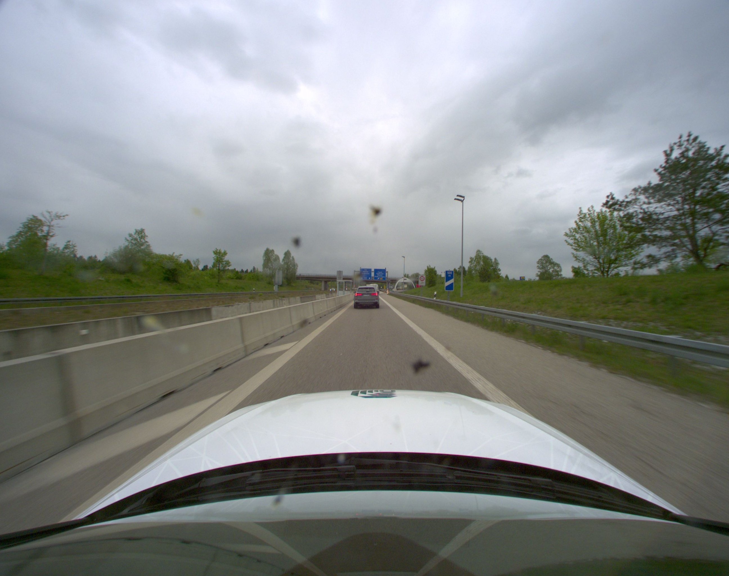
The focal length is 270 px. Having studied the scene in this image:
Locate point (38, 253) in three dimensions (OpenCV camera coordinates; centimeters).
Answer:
(-3282, -322, 2703)

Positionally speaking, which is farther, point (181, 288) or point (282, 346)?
point (181, 288)

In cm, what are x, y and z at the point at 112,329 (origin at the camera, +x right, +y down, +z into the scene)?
(-629, 104, 666)

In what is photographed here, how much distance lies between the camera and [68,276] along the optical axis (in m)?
26.3

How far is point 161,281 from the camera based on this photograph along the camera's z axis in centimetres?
3774

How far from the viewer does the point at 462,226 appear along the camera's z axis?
91.5 feet

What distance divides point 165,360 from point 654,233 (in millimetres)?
24948

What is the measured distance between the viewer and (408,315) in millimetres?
15024

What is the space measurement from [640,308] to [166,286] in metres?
46.0

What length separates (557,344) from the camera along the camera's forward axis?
7.05 m

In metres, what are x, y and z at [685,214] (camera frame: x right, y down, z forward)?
(15.74, -3.53, 13.58)

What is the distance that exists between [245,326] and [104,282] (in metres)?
33.5

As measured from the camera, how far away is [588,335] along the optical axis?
6.06m

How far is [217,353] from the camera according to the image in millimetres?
5294

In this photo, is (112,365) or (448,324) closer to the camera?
(112,365)

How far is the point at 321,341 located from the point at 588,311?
37.0 ft

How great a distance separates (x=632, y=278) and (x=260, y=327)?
57.8ft

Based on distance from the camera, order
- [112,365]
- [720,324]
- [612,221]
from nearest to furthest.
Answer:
[112,365], [720,324], [612,221]

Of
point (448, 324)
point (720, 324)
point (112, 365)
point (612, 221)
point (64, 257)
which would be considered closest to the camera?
point (112, 365)

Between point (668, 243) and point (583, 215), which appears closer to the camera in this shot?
point (668, 243)

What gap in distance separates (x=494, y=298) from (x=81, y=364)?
23.3 metres

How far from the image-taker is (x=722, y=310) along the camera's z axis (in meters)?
7.97

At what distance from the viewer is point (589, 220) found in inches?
899
